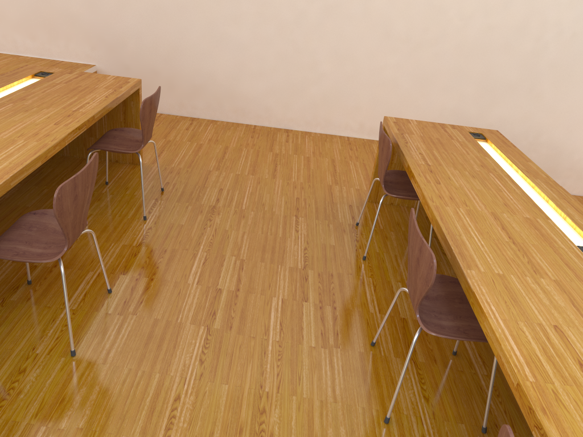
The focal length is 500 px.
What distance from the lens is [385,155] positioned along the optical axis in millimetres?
2611

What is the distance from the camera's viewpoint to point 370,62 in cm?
451

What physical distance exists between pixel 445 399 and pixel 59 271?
1811 millimetres

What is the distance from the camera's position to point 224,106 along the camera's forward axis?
4.72 meters

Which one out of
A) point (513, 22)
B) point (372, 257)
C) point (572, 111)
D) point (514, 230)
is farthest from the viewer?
point (572, 111)

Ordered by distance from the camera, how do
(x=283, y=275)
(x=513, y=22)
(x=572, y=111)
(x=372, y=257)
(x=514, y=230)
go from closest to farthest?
(x=514, y=230)
(x=283, y=275)
(x=372, y=257)
(x=513, y=22)
(x=572, y=111)

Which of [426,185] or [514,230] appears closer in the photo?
[514,230]

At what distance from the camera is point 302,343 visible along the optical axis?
84.6 inches

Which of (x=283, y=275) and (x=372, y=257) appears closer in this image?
(x=283, y=275)

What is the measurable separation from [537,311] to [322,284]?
120 centimetres

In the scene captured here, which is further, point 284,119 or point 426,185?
point 284,119

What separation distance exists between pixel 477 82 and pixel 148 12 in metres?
2.97

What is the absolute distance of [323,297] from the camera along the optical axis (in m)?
2.47

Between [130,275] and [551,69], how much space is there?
13.3ft

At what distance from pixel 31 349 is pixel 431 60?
390 cm

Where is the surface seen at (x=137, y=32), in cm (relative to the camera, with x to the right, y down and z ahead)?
(-135, -164, 444)

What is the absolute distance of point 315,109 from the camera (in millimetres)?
4714

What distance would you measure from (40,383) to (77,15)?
3623 millimetres

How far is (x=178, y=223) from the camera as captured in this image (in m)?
2.93

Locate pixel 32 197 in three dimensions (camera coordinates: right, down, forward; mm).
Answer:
(-1540, -123, 2998)

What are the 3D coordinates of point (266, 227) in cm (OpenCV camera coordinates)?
(-15, 6, 302)

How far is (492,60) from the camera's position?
4.48 meters

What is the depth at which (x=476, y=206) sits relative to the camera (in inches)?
84.7
